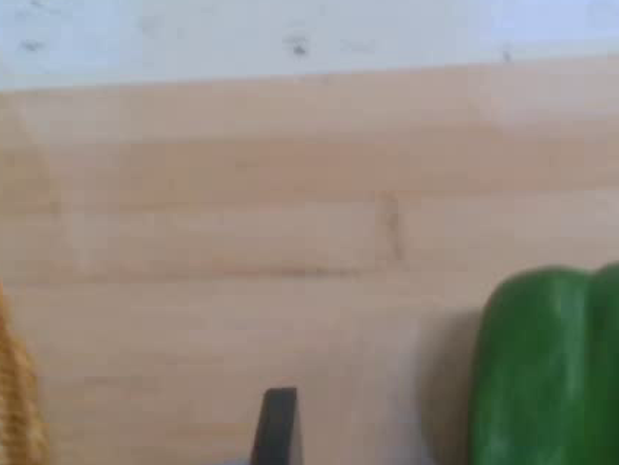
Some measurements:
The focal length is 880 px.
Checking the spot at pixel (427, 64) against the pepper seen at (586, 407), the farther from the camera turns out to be the spot at pixel (427, 64).
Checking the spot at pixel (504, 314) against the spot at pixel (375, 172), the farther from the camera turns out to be the spot at pixel (375, 172).
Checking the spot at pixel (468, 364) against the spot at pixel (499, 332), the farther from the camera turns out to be the spot at pixel (468, 364).
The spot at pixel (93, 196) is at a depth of 298 millimetres.
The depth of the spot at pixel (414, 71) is 302 millimetres.
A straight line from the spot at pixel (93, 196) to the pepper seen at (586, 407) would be 173 millimetres long.
